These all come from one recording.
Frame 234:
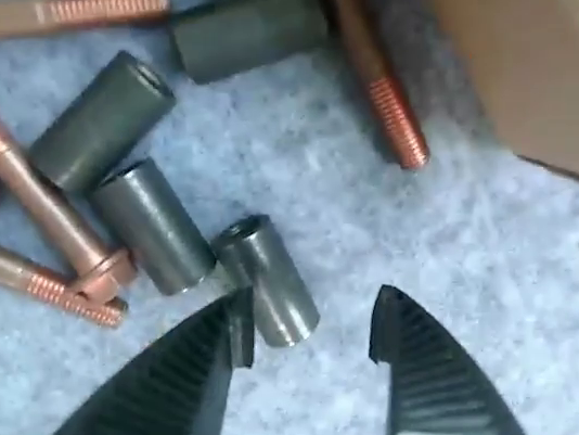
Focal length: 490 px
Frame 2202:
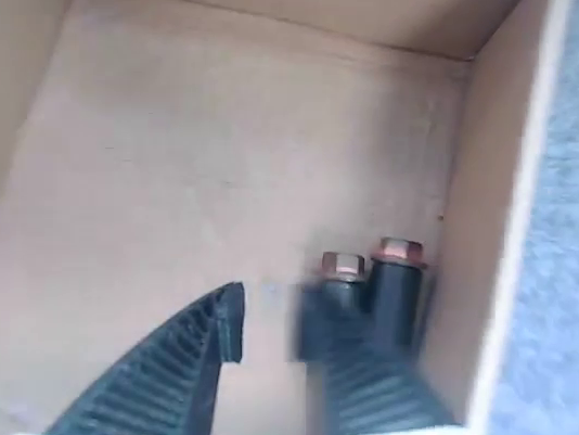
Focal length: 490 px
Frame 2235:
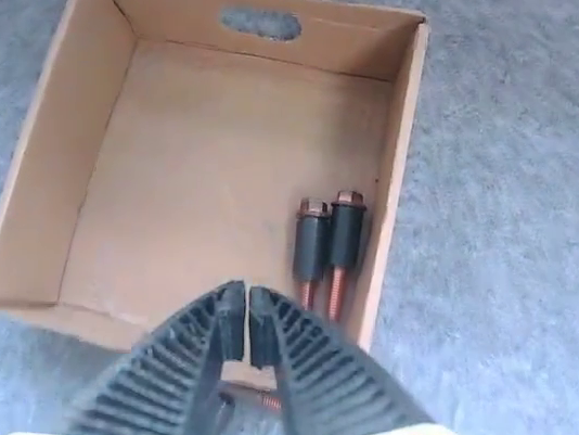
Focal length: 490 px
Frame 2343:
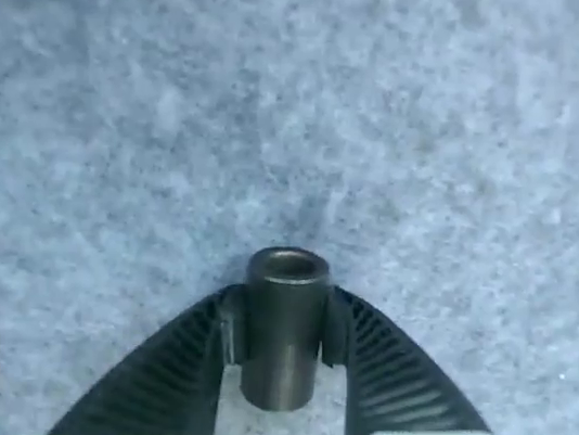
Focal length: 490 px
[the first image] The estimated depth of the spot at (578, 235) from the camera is 154 mm.
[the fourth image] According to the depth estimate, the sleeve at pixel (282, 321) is 103 mm from the camera.
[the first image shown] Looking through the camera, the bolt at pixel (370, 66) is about 120 mm away.
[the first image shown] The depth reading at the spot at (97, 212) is 125 mm.
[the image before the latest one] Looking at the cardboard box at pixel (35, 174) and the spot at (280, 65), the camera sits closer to the cardboard box at pixel (35, 174).
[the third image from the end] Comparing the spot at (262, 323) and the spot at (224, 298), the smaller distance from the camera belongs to the spot at (224, 298).
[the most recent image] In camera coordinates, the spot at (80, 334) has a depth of 116 mm.
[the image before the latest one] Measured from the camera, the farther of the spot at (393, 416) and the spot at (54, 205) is the spot at (54, 205).
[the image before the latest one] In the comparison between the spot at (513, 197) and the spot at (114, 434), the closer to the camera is the spot at (114, 434).
